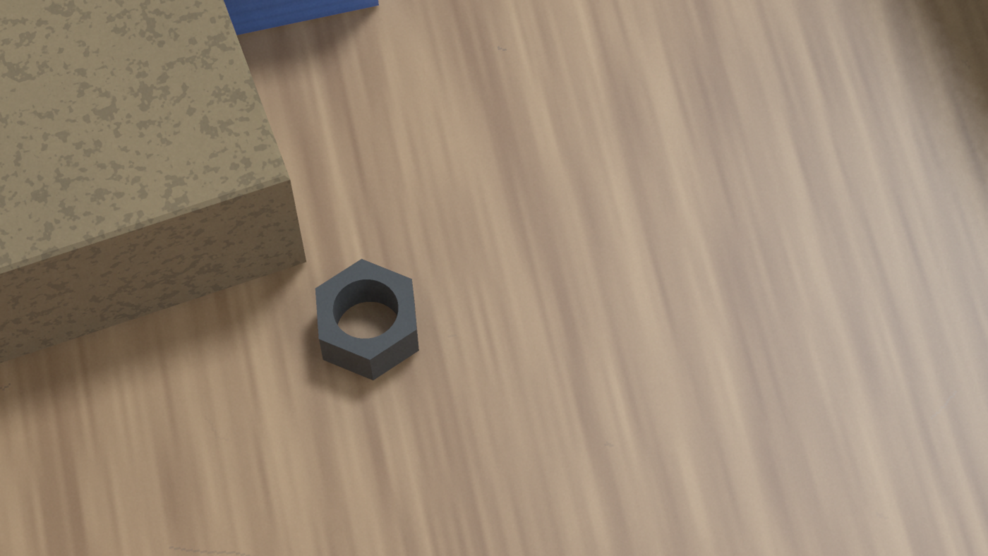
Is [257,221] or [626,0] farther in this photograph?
[626,0]

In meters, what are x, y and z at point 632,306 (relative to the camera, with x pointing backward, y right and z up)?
(-0.500, 0.028, -0.006)

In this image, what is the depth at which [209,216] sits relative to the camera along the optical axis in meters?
0.475

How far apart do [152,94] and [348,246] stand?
5.3 cm

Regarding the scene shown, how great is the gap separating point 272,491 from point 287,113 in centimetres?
8.5

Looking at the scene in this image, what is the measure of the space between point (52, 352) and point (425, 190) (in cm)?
8.3

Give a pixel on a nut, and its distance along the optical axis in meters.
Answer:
(353, 293), 0.496 meters

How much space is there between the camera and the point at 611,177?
0.513 meters

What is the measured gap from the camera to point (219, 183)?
1.550 feet

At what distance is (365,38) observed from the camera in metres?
0.529

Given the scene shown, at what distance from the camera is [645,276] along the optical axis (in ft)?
1.649

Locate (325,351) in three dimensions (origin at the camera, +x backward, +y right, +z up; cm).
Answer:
(-49.1, -3.3, -1.5)

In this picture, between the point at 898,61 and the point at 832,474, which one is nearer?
the point at 832,474

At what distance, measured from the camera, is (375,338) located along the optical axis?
0.486 metres

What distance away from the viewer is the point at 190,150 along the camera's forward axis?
476mm

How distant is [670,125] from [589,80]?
0.020 m

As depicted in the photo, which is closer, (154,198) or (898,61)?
(154,198)

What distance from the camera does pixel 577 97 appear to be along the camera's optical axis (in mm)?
521
